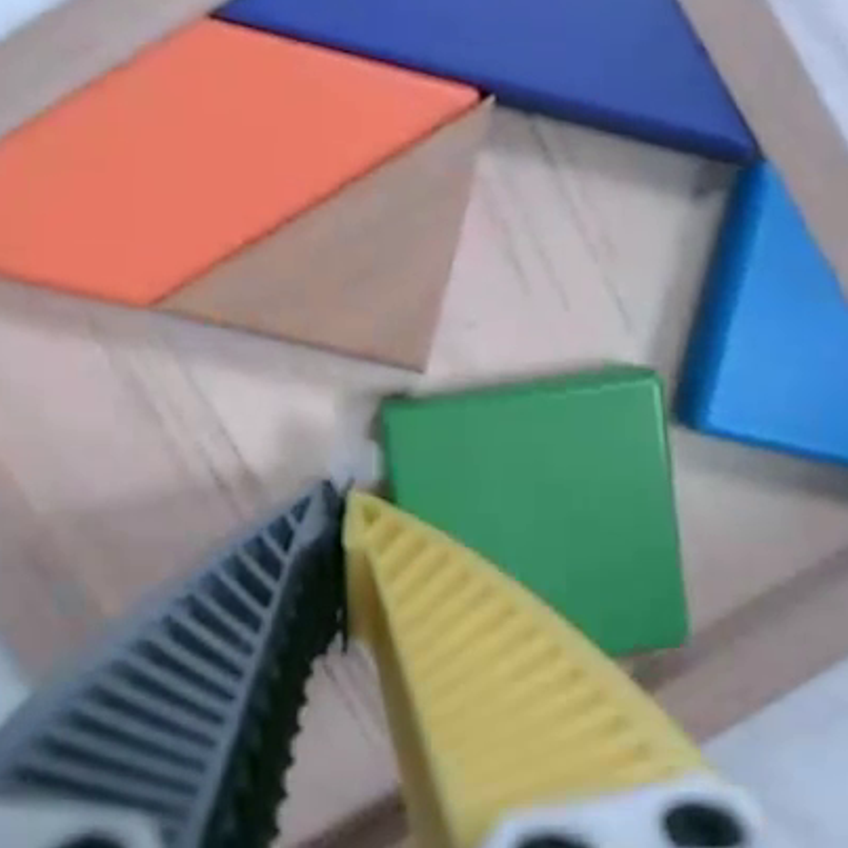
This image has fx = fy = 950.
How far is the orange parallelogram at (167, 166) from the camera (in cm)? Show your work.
Real span ≈ 2.5 cm
Opposite edges: (110, 72), (224, 258)
Apparent span = √((224 − 110)² + (258 − 72)²) = 218 px
Depth = focal length × real span ÷ apparent span = 950 × 2.5 ÷ 218 = 10.9 cm
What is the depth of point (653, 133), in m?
0.117
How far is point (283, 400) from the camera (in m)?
0.125
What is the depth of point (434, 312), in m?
0.115
